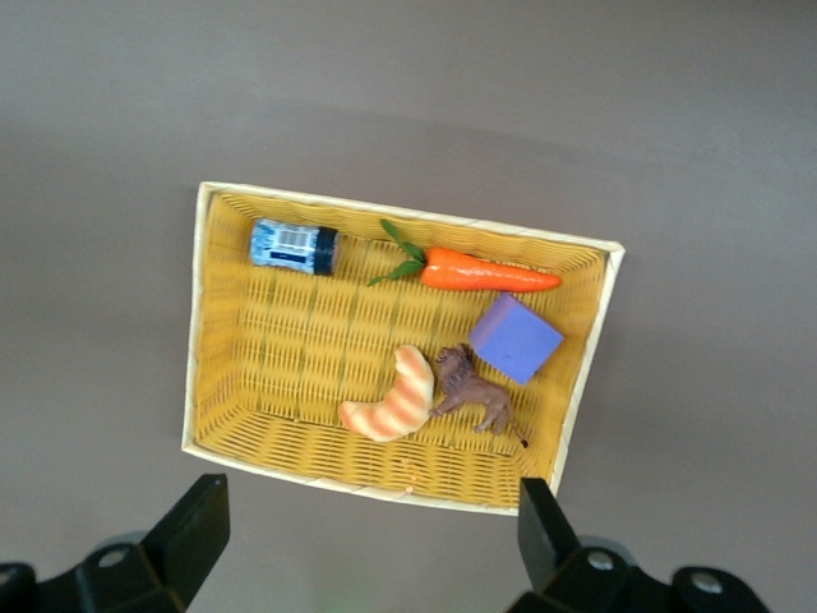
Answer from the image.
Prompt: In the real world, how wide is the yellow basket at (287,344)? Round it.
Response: 15 in, roughly.

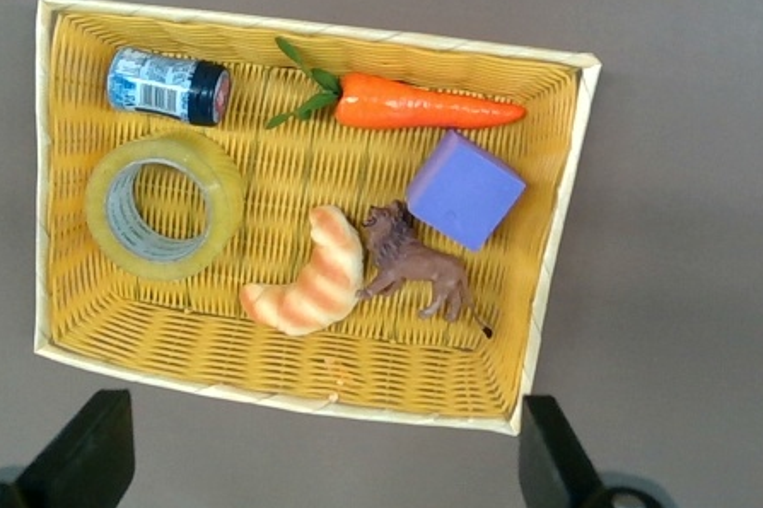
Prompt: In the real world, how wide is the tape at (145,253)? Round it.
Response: 5 in, roughly.

